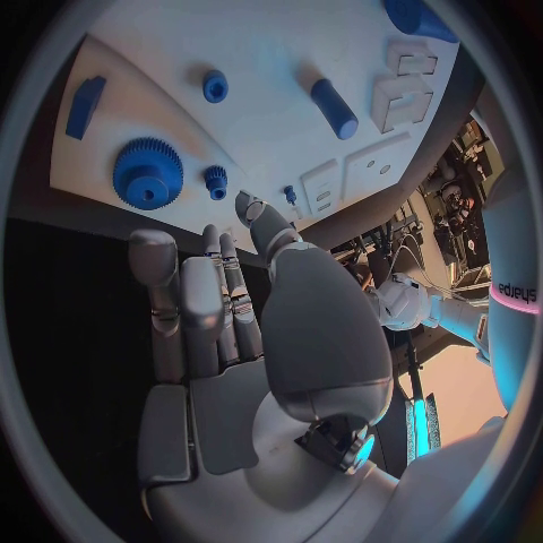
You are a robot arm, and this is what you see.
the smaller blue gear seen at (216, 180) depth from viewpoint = 12.5 cm
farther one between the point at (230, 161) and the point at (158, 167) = the point at (230, 161)
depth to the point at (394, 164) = 17.9 cm
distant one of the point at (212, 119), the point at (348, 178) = the point at (348, 178)
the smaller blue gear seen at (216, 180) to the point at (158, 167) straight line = 5.2 cm
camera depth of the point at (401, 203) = 38.8 cm
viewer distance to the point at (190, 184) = 13.2 cm
